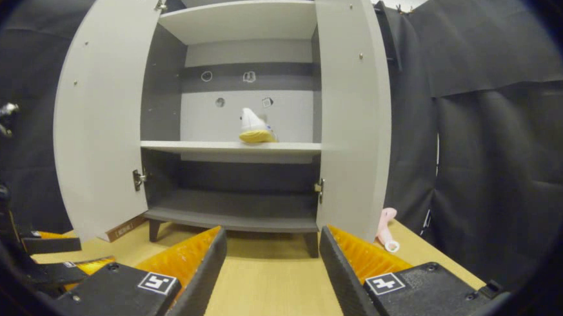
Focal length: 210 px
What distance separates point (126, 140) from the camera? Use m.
approximately 0.395 m
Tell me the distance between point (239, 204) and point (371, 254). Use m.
approximately 0.509 m
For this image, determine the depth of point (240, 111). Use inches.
approximately 28.3 in
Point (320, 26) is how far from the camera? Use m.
approximately 0.392 m
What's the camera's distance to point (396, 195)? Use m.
approximately 1.009 m
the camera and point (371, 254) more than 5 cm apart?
yes
